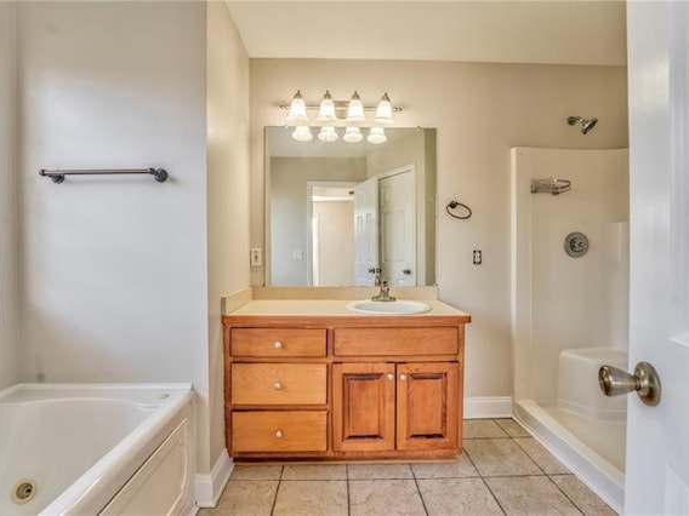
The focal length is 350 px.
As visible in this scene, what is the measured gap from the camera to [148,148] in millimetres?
1554

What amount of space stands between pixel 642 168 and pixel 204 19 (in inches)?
68.2

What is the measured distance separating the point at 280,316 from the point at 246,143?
1.19 m

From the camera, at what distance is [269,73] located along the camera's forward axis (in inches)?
91.5

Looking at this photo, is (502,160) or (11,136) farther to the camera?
(502,160)

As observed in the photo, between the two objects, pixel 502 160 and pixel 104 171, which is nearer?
pixel 104 171

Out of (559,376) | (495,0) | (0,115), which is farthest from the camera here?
(559,376)

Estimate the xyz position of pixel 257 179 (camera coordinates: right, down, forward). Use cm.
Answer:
(-58, -52, 234)

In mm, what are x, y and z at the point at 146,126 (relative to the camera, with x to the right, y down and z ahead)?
(-878, -583, 1556)

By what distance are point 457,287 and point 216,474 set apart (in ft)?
5.76

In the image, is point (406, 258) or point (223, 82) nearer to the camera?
point (223, 82)

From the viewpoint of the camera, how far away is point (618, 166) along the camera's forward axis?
237 centimetres

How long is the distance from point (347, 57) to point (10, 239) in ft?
6.80

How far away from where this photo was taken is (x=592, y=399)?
2193mm

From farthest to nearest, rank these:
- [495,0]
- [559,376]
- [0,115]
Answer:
[559,376]
[495,0]
[0,115]

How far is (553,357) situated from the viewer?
2.37m

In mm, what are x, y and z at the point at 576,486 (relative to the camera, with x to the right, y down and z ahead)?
(1127, 1110, 1702)

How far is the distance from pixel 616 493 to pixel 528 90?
2350mm

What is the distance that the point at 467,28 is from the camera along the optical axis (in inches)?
79.6

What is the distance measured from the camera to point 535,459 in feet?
6.27

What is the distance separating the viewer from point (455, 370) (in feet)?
5.86

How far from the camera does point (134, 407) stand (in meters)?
1.45

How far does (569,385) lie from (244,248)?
2.29 metres
